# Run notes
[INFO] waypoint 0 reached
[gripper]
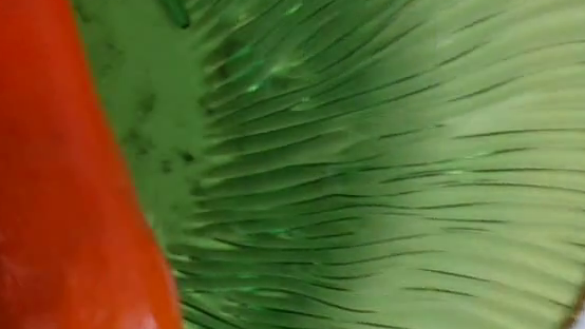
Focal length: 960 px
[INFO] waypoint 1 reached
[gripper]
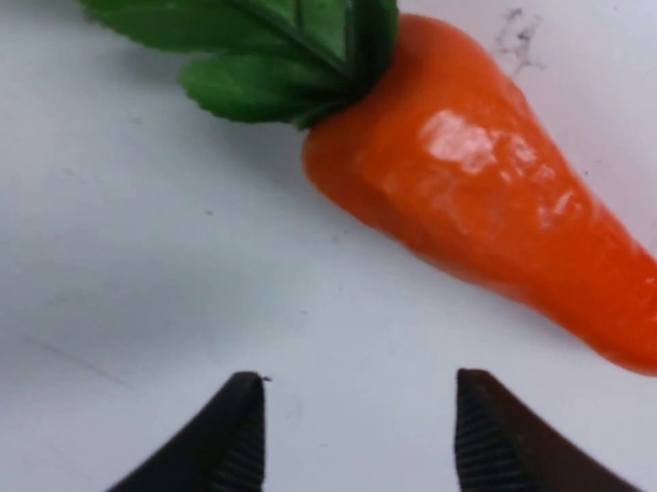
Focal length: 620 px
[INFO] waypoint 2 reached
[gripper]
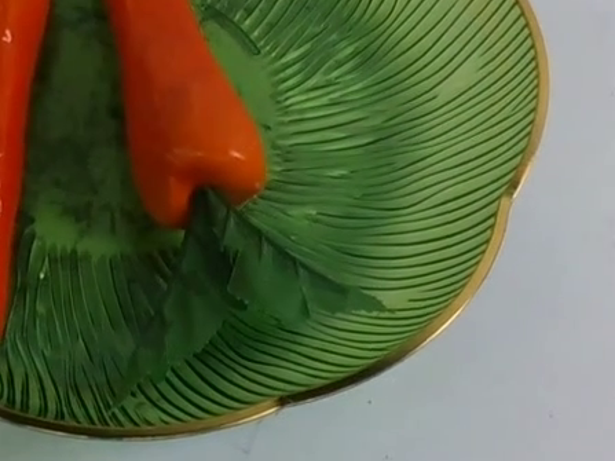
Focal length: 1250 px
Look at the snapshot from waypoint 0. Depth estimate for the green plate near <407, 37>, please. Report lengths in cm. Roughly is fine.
18
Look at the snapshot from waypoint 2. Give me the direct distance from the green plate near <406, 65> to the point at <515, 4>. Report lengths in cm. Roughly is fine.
4
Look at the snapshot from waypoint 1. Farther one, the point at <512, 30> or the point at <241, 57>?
point at <512, 30>
